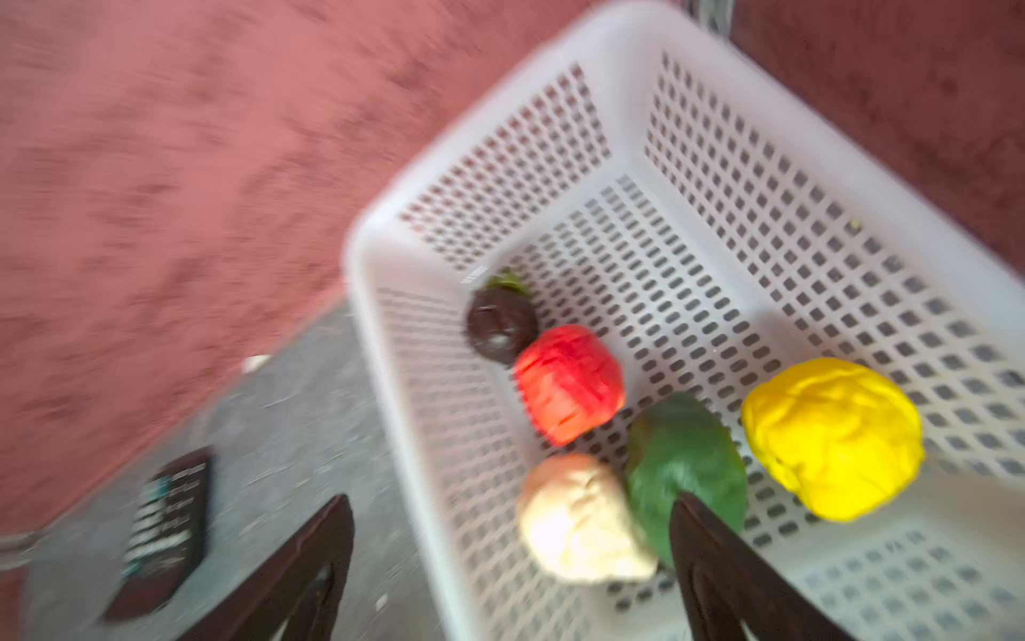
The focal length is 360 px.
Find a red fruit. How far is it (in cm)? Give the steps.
Position in the image: (567, 372)
Edges: (524, 404), (612, 357)
Size in pixels = sqrt((612 - 524)**2 + (404 - 357)**2) = 100 px
Actual size ~ 6.1 cm
Distance from the camera = focal length * actual size / size in pixels = 360 * 6.1 / 100 = 22.0 cm
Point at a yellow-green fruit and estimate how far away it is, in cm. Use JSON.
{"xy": [830, 421], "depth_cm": 16.5}
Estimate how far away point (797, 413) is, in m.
0.174
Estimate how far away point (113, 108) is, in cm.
22.2
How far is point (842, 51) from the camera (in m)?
0.261
